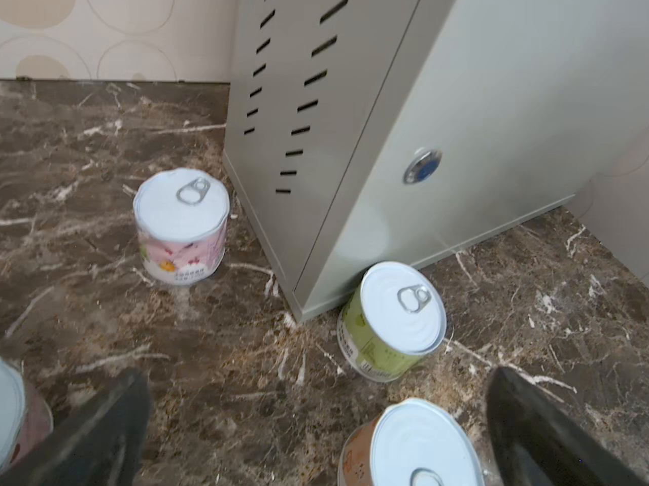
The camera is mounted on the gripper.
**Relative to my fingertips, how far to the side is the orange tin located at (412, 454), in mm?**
right by 61

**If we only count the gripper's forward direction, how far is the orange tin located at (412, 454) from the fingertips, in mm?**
58

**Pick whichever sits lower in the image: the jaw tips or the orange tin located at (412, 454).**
the orange tin located at (412, 454)

